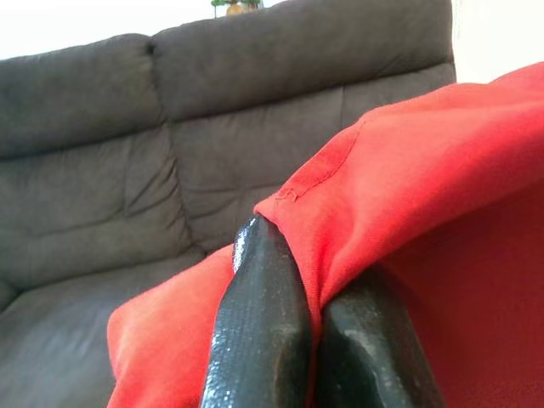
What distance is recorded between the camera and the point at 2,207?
80.7cm

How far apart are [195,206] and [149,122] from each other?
0.223m

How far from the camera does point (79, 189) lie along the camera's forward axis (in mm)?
802

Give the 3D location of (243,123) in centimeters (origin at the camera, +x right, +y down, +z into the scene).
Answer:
(-6.6, -17.2, 77.1)

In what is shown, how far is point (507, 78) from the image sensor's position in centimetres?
10.5

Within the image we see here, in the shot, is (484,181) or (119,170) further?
(119,170)

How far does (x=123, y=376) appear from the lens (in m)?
0.083

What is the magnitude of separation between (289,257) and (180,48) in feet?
2.546

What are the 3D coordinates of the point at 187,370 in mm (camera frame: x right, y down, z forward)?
(-20, 39, 78)

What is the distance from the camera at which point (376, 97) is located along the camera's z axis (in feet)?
2.495

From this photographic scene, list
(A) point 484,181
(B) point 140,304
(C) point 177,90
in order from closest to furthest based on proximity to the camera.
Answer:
(A) point 484,181 < (B) point 140,304 < (C) point 177,90

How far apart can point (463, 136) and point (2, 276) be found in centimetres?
107.4

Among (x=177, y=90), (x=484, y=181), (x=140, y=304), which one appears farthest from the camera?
(x=177, y=90)

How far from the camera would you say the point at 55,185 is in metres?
0.802

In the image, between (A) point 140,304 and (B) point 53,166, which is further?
(B) point 53,166

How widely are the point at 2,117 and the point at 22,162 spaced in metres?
0.106

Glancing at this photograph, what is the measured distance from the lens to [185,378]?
7.7 centimetres

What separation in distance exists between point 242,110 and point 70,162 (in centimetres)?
42.4

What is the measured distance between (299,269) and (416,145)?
3.2cm

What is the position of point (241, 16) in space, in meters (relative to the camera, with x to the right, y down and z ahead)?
(-0.066, -0.389, 0.724)

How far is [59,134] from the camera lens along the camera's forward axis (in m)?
0.786

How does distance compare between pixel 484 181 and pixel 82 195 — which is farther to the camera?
pixel 82 195

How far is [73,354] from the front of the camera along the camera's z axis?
56.0 cm
